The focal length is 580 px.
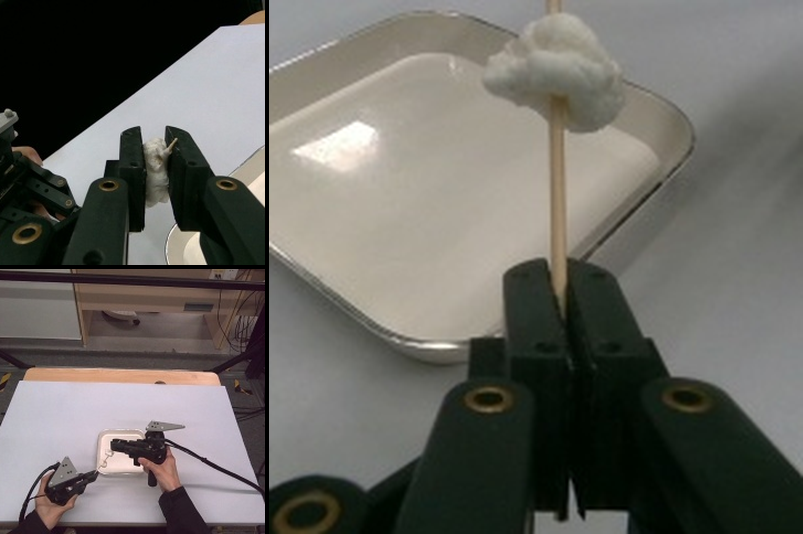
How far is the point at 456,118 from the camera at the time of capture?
240mm

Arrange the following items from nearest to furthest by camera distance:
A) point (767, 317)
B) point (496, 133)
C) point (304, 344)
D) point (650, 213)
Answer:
1. point (304, 344)
2. point (767, 317)
3. point (650, 213)
4. point (496, 133)

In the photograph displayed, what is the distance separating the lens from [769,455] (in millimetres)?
62

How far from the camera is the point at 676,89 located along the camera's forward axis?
0.275m

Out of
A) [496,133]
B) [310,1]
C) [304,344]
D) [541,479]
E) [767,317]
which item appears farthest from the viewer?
[310,1]

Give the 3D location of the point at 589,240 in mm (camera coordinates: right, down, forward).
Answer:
(17, -9, 196)

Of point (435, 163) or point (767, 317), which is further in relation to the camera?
point (435, 163)

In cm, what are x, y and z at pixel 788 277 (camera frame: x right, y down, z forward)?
(8.4, 0.4, 19.9)

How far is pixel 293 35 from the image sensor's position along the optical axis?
27.9 centimetres

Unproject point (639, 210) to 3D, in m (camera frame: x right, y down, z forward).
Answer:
(0.033, -0.018, 0.190)

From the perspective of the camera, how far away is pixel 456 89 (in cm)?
25.4

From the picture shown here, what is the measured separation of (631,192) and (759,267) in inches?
2.03

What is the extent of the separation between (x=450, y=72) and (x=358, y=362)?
0.513 feet

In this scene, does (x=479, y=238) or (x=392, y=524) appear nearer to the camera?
(x=392, y=524)

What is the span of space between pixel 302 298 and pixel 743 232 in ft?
0.499

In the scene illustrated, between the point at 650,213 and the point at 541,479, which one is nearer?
the point at 541,479

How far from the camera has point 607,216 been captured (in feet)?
0.675

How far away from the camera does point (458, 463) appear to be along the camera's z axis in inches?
2.35

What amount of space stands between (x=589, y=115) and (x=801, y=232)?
11.6 cm

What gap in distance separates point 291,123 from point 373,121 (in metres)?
0.033

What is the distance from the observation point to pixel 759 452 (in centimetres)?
6.2

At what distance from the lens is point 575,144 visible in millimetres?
233
